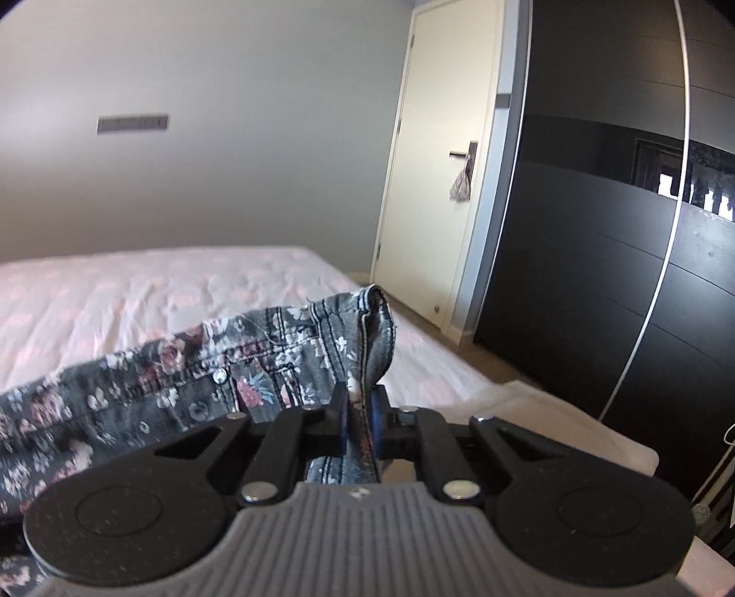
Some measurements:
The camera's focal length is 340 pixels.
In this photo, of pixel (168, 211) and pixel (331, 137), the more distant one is pixel (331, 137).
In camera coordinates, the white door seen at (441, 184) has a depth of 1.72 meters.
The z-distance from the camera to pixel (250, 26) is 1.36 meters.
